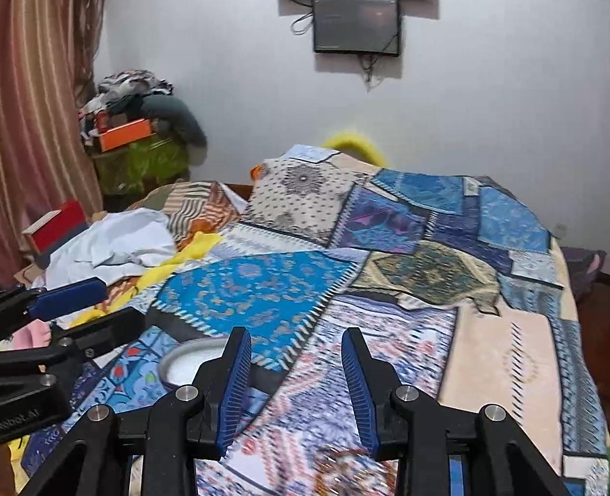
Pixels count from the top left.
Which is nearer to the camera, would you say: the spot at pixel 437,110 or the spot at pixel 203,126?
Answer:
the spot at pixel 437,110
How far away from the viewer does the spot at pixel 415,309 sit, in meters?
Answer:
0.37 metres
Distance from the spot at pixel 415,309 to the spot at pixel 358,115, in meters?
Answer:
1.25 metres
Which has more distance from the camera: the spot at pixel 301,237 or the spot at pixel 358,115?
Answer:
the spot at pixel 358,115
